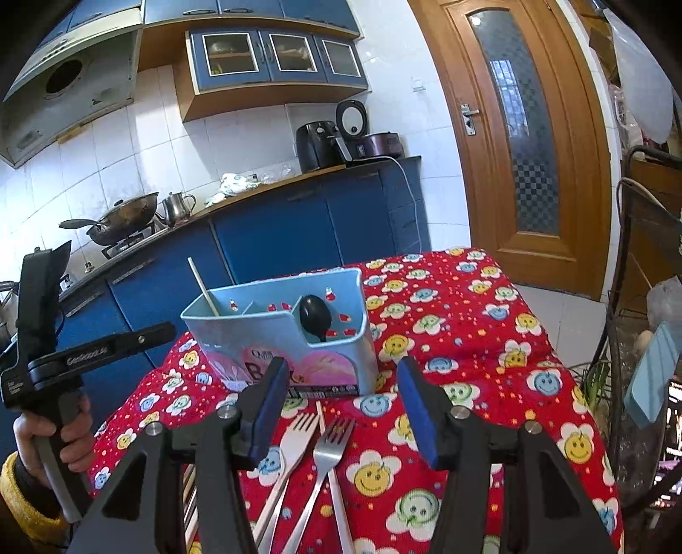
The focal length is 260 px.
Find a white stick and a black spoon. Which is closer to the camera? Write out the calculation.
White stick: at (190, 260), depth ≈ 27.7 cm
Black spoon: at (313, 312), depth ≈ 25.0 cm
Depths: 25.0 < 27.7
Closer: black spoon
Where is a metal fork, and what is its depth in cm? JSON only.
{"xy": [327, 453], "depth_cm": 17.4}
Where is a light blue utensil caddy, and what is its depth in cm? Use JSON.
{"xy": [256, 326], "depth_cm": 21.1}
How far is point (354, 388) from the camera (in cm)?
23.6
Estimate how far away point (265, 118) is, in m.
1.193
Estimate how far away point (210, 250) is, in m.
0.730
